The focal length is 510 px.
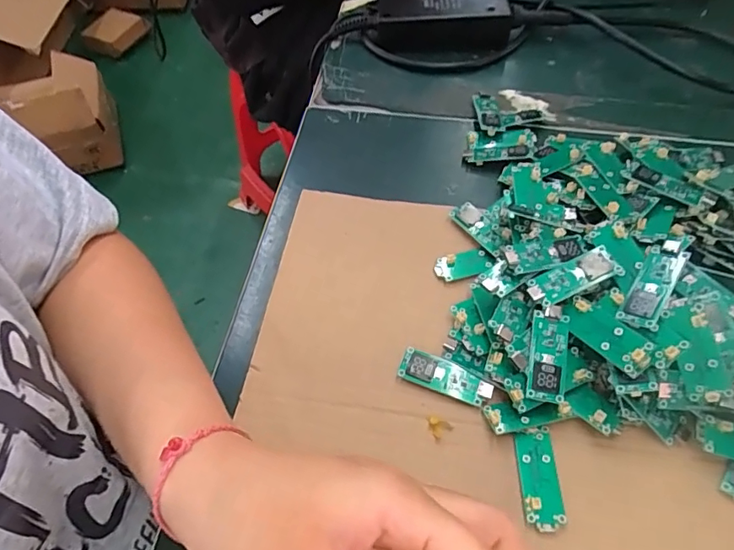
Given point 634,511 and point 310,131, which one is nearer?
point 634,511

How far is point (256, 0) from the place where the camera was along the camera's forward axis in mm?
709

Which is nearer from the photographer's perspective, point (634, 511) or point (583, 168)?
point (634, 511)

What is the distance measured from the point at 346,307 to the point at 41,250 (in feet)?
0.545

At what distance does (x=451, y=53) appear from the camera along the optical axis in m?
0.445

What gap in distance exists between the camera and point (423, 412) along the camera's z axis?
27.6 cm

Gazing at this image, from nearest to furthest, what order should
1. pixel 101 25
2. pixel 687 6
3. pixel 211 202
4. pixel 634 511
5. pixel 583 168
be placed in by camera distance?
1. pixel 634 511
2. pixel 583 168
3. pixel 687 6
4. pixel 211 202
5. pixel 101 25

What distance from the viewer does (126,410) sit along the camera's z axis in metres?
0.214

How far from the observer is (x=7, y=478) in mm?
189

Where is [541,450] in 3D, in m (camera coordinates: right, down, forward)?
(0.090, 0.091, 0.264)

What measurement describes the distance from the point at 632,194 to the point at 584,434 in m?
0.149

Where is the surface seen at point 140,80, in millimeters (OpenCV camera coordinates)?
(-660, -567, 1493)

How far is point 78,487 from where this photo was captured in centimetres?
22.9

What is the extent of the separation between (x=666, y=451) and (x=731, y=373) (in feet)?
0.168

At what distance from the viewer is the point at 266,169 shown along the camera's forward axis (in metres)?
1.365

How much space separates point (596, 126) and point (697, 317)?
0.207 meters

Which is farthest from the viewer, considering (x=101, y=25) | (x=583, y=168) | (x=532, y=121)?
(x=101, y=25)

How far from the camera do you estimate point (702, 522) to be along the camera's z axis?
0.245 meters

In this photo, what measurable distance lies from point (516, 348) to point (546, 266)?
50mm

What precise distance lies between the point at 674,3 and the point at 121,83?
4.723 feet

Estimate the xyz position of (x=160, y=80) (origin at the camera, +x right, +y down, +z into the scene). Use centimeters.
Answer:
(-59.2, -55.9, 147.1)

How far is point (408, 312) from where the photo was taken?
31.2 cm

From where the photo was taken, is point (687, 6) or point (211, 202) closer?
point (687, 6)
